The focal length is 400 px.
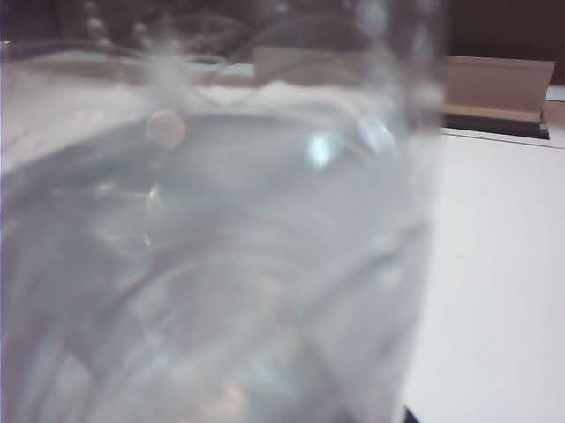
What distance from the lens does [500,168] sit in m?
0.345

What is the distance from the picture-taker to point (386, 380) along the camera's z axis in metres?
0.177

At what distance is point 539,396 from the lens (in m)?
0.168

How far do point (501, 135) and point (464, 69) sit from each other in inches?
4.22

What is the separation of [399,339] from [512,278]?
8.5cm

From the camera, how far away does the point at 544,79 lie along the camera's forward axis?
0.439 metres

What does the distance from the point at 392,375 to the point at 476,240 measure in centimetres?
12.4

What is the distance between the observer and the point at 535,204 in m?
0.296

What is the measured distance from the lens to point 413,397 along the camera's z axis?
17.0 cm

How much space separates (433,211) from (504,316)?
0.328 feet

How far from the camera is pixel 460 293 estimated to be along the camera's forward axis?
220 mm

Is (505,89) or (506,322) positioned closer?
(506,322)

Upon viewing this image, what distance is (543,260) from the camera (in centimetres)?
24.2

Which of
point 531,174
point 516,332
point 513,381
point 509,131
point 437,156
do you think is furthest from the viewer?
point 509,131

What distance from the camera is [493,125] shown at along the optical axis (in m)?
0.428

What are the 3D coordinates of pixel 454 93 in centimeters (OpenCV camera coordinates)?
(19.9, -13.9, 48.2)

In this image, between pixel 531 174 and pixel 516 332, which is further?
pixel 531 174

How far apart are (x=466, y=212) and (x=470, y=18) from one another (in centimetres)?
30.3

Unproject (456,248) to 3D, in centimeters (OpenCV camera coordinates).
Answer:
(10.7, 2.4, 25.4)

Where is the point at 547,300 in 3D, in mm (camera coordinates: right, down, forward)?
(138, 48, 214)

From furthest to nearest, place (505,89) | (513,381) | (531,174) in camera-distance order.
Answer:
(505,89) > (531,174) > (513,381)

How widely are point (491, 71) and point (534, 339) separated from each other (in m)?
0.361

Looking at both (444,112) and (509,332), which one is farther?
(444,112)
